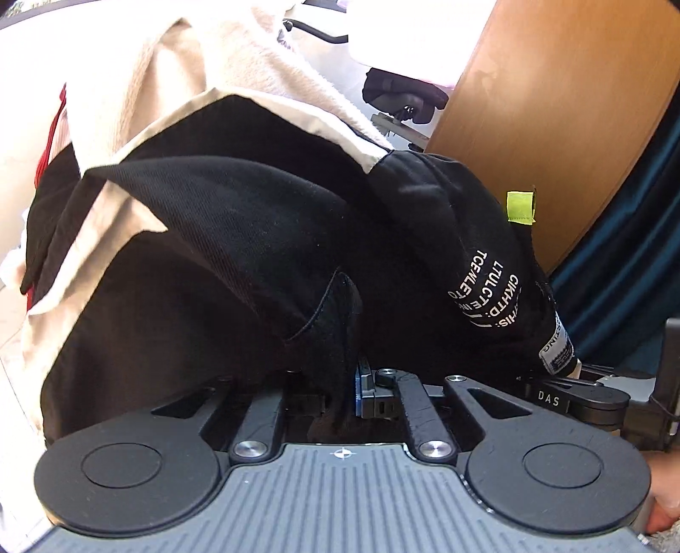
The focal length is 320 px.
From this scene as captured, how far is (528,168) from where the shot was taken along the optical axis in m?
0.39

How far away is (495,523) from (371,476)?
2.6 cm

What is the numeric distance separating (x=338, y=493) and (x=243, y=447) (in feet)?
0.08

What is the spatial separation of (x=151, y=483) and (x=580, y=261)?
558mm

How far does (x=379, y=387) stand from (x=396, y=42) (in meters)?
0.71

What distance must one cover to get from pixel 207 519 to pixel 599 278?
556 mm

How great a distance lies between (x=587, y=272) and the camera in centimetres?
40.1

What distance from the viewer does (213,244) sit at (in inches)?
3.27

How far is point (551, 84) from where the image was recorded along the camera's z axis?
11.83 inches

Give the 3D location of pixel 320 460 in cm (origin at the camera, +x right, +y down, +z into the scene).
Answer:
(-0.5, 3.6, 5.8)

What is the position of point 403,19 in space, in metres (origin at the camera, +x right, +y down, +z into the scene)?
(0.126, -0.550, 0.485)

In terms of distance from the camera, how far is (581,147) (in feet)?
1.06

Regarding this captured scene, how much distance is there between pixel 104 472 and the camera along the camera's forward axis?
0.137ft

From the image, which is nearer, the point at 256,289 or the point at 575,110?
the point at 256,289

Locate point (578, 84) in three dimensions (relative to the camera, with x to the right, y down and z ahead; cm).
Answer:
(31.9, -27.0, 27.6)

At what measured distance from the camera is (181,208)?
80 mm

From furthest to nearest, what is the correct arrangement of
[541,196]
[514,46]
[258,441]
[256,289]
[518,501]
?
[541,196] → [514,46] → [256,289] → [258,441] → [518,501]

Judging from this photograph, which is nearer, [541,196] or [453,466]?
[453,466]

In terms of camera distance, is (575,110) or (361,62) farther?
(361,62)

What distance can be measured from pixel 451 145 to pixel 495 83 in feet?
0.41

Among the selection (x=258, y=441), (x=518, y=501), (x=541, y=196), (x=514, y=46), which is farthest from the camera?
(x=541, y=196)

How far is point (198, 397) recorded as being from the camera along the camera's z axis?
0.08 metres

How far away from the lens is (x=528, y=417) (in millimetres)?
66
